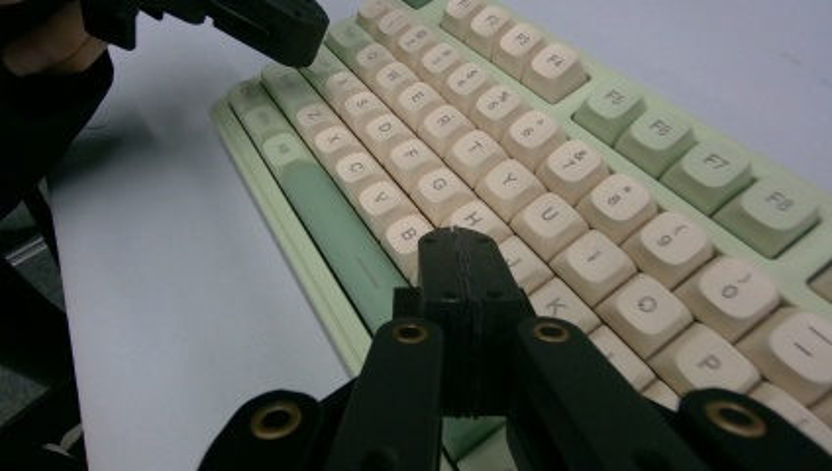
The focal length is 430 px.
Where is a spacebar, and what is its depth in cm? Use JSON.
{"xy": [367, 275], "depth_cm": 13.7}
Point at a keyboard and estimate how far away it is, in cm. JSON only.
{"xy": [452, 122], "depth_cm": 16.2}
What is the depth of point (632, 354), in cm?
10.9
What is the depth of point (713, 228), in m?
0.123
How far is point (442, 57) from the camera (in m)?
0.178
